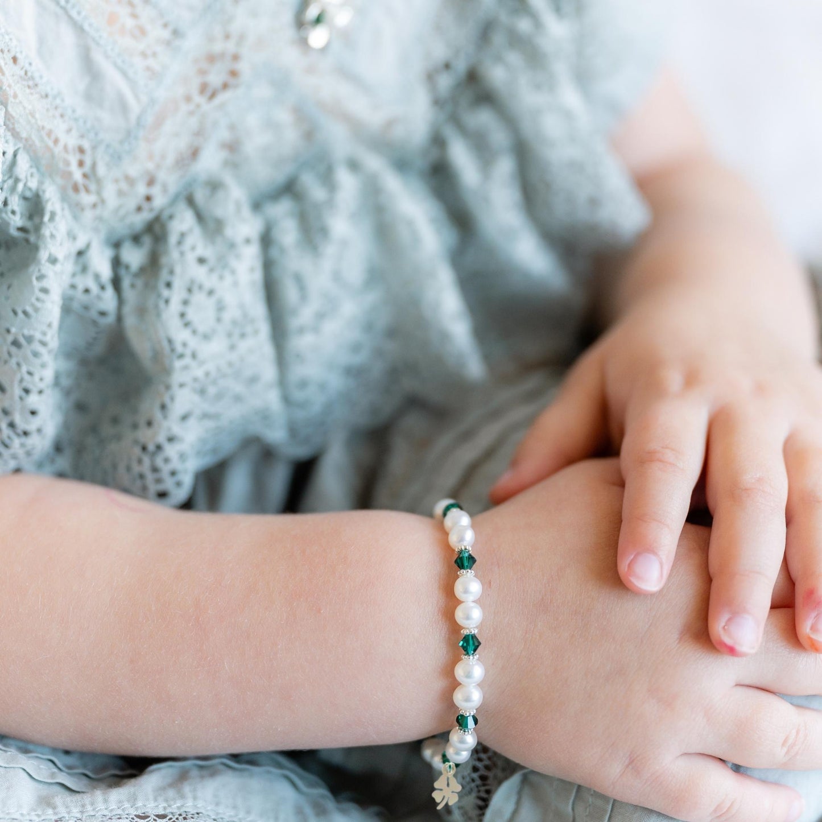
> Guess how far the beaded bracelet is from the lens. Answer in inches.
7.9 inches.
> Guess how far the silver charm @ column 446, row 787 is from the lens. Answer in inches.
8.1 inches.
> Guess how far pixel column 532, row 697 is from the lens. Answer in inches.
7.9 inches.
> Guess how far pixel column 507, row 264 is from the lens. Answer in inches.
11.4 inches.
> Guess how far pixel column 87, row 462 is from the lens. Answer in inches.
9.7 inches.
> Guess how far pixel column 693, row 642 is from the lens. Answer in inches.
7.7 inches.
